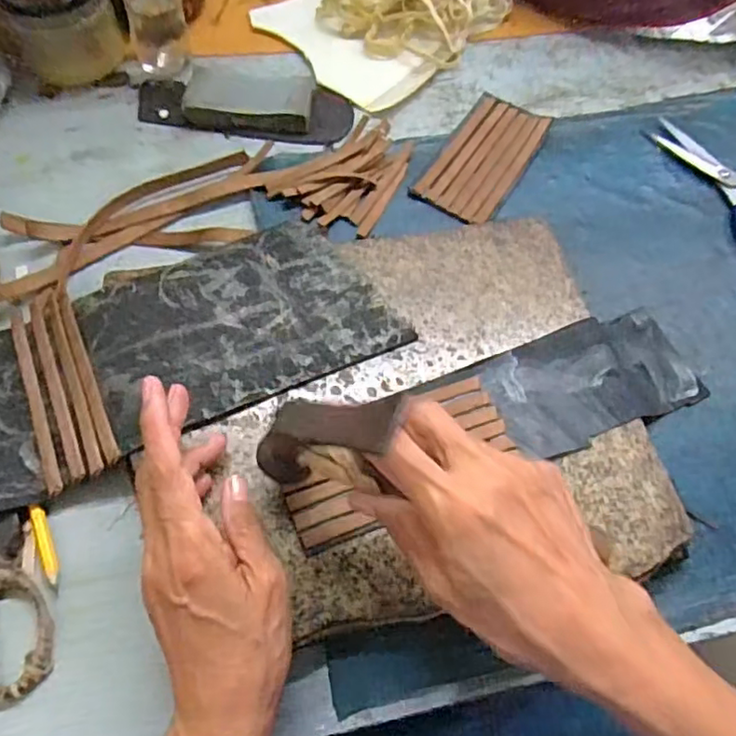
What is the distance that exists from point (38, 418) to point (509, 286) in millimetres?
320

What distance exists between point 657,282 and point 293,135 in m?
0.32

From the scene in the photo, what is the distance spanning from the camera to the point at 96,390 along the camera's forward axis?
0.38 meters

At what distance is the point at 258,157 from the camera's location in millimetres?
492

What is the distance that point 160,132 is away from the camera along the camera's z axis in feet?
1.69

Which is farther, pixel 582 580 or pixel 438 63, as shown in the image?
pixel 438 63

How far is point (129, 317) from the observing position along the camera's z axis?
39.9cm

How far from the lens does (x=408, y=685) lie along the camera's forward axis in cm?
33.7

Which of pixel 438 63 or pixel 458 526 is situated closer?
pixel 458 526

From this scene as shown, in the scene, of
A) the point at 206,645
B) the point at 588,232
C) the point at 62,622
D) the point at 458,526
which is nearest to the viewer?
the point at 458,526

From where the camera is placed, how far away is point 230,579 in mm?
276

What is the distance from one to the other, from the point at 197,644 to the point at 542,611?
15.0cm

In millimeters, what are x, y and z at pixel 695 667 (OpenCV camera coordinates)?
(138, 126, 258)

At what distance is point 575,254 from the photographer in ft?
1.58

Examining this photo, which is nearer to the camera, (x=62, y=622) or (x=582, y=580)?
(x=582, y=580)

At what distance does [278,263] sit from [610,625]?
0.30 meters

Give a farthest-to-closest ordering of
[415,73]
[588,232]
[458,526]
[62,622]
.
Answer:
[415,73]
[588,232]
[62,622]
[458,526]

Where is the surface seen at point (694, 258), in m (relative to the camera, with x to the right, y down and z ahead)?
(0.257, -0.086, 0.483)

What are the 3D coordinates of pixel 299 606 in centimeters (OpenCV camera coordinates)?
(-3.7, 12.8, 32.8)

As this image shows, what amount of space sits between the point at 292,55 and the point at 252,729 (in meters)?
0.53

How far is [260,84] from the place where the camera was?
0.52 metres

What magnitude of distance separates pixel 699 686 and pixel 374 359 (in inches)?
9.43

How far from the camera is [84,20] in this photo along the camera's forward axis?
501 mm
